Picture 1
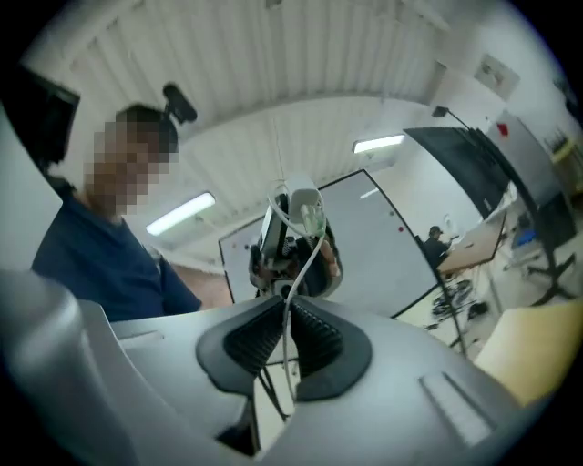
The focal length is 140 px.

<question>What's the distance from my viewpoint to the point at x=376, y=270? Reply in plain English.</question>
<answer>Depth: 0.66 m.</answer>
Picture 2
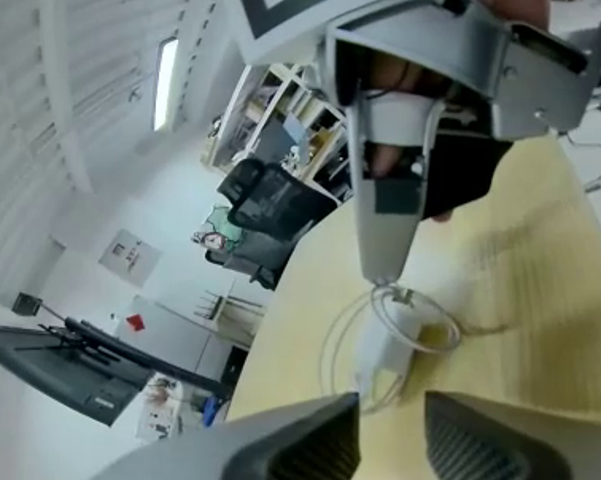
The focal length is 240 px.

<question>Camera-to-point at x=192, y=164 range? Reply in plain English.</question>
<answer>Estimated at 3.54 m.</answer>
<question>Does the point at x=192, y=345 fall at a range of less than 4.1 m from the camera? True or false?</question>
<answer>true</answer>
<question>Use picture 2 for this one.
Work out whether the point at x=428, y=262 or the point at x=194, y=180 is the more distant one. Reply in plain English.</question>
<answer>The point at x=194, y=180 is the more distant one.</answer>
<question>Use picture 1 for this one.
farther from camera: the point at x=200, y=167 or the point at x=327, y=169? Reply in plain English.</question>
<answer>The point at x=327, y=169, I'd say.</answer>
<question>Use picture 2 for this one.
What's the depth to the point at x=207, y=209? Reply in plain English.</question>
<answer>That's 3.34 m.</answer>
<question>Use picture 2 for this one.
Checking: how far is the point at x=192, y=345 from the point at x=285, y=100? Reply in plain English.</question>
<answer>Roughly 2.65 m in a straight line.</answer>
